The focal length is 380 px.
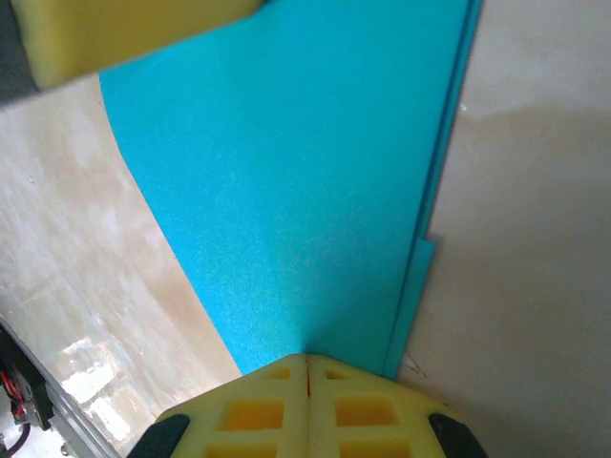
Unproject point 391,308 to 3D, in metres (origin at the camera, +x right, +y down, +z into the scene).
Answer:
(0.017, 0.015, 0.072)

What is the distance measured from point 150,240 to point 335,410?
0.272 feet

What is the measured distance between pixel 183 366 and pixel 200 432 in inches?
3.36

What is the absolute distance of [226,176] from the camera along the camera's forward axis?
0.290ft

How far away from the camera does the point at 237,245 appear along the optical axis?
0.09m

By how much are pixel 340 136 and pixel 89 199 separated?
0.11 m

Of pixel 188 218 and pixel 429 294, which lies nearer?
pixel 429 294

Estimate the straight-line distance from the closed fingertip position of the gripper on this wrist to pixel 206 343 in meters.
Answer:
0.04

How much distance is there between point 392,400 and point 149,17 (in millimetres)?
73

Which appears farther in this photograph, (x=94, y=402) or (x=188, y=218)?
(x=94, y=402)

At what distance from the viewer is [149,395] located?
0.554 ft

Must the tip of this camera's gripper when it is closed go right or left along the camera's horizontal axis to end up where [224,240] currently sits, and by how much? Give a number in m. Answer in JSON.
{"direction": "left", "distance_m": 0.022}

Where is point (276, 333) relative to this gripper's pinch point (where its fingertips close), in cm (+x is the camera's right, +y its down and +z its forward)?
(-0.8, -1.0, 0.3)

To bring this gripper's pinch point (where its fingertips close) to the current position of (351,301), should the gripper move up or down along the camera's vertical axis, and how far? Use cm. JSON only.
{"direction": "up", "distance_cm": 2.1}

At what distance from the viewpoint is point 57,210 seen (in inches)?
6.43

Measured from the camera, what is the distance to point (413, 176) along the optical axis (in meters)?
0.06

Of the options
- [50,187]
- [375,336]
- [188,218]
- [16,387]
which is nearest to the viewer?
[375,336]

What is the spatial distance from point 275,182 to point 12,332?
35.5cm

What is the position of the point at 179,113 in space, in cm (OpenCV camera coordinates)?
(-3.1, -2.9, 9.1)

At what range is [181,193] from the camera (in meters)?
0.10

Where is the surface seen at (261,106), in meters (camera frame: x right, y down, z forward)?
(-0.009, -0.025, 0.075)

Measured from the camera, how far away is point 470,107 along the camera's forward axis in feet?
0.17

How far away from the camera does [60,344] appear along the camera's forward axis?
0.775ft

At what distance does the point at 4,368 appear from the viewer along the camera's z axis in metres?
0.35

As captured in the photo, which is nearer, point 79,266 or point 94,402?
point 79,266

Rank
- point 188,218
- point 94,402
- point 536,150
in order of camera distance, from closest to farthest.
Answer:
point 536,150 → point 188,218 → point 94,402
